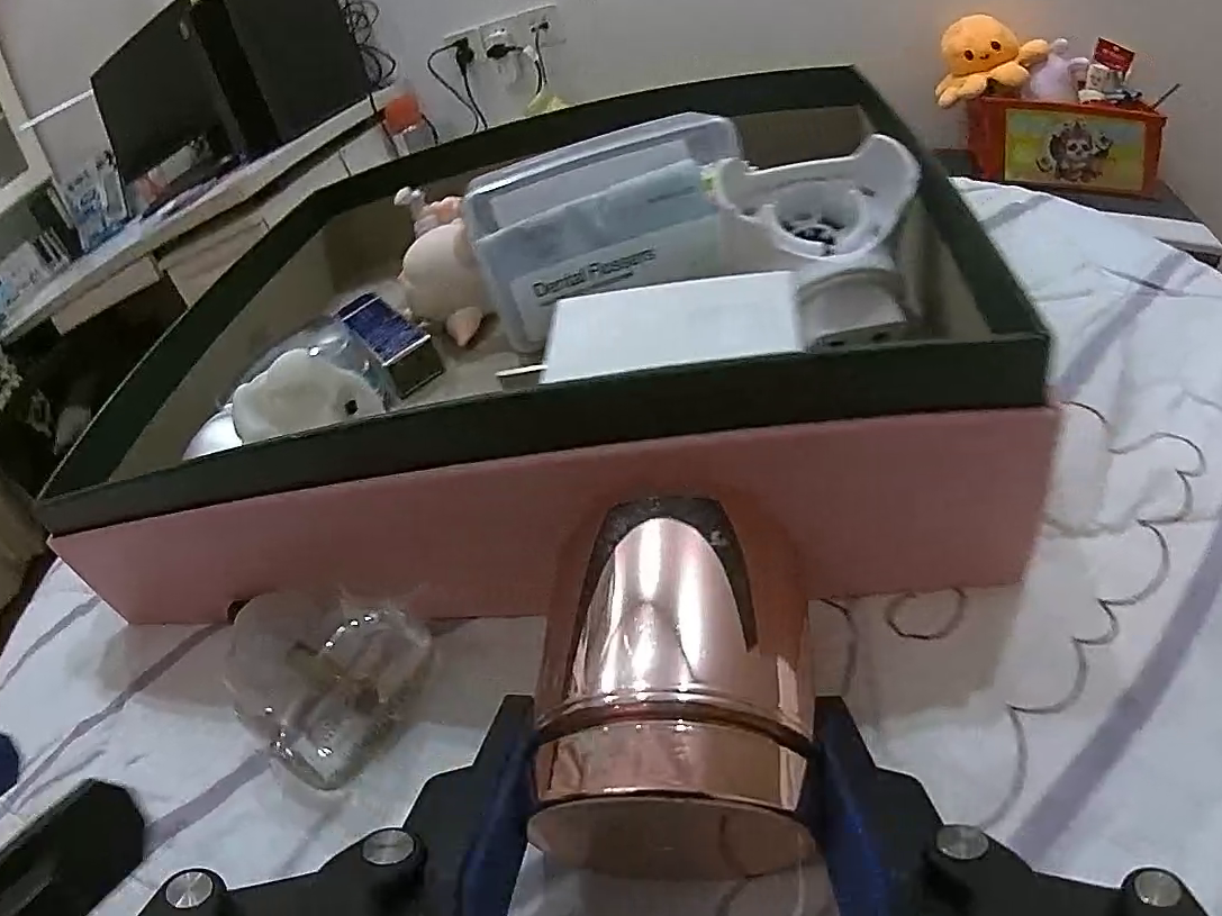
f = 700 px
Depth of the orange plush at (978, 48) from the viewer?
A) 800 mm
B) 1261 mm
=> A) 800 mm
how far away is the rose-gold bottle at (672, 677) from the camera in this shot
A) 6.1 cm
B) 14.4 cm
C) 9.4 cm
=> C) 9.4 cm
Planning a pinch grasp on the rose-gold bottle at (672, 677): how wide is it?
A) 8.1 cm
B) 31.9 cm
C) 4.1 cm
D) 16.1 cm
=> C) 4.1 cm
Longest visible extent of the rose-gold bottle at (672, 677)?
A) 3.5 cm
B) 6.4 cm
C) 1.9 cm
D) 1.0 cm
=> B) 6.4 cm
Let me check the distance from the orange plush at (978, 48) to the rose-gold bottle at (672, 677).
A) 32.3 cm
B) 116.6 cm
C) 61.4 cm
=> B) 116.6 cm
